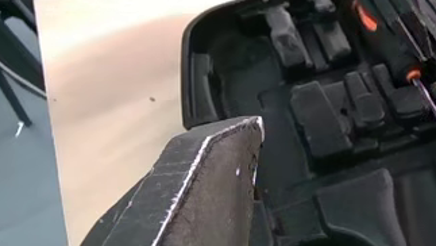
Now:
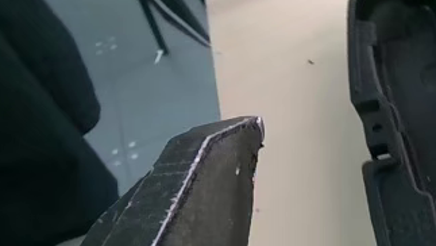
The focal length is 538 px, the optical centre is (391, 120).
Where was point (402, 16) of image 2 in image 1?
[241, 48]
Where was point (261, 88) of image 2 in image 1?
[100, 129]
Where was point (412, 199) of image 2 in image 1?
hidden
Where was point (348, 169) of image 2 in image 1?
hidden
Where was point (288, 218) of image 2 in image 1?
out of view
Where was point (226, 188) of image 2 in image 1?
on the gripper
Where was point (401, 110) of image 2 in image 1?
hidden
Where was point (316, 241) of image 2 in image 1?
out of view
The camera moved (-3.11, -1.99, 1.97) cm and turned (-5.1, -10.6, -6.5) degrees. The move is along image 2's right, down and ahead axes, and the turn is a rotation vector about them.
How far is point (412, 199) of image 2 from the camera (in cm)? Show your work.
Same point in image 1: hidden, so can't triangulate
Estimated depth ≈ 22.0 cm
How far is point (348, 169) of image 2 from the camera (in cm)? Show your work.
Same point in image 1: hidden, so can't triangulate
Estimated depth ≈ 26.6 cm
